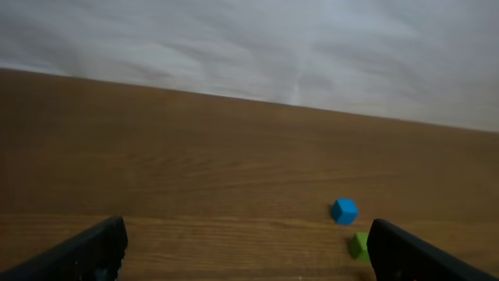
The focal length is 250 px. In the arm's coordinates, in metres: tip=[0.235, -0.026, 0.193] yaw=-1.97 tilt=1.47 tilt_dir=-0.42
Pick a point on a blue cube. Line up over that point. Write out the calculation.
Blue cube: at (344, 211)
Where the gripper would land: below the picture
Error right in the picture ≈ 0.172 m
Error up in the picture ≈ 0.202 m
Picture right, in the arm's axes = (cos(yaw), sin(yaw)) = (cos(-1.97), sin(-1.97)) = (-0.389, -0.921)
Picture up, in the arm's axes = (-sin(yaw), cos(yaw)) = (0.921, -0.389)
Move = error right × picture right + error up × picture up = 0.172 × (-0.389, -0.921) + 0.202 × (0.921, -0.389) = (0.119, -0.237) m
New position = tip + move = (0.235, -0.026) + (0.119, -0.237) = (0.354, -0.263) m
Distance to move = √(0.119² + (-0.237)²) = 0.265 m
Lined up before moving (within 0.02 m)? 0.265 ≥ 0.02, so no
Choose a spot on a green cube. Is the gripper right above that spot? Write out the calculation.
Green cube: at (357, 245)
Where the gripper would land: below the picture
Error right in the picture ≈ 0.180 m
Error up in the picture ≈ 0.152 m
Picture right, in the arm's axes = (cos(yaw), sin(yaw)) = (cos(-1.97), sin(-1.97)) = (-0.389, -0.921)
Picture up, in the arm's axes = (-sin(yaw), cos(yaw)) = (0.921, -0.389)
Move = error right × picture right + error up × picture up = 0.180 × (-0.389, -0.921) + 0.152 × (0.921, -0.389) = (0.070, -0.225) m
New position = tip + move = (0.235, -0.026) + (0.070, -0.225) = (0.305, -0.251) m
Distance to move = √(0.070² + (-0.225)²) = 0.236 m
Lined up (within 0.02 m)? 0.236 ≥ 0.02, so no
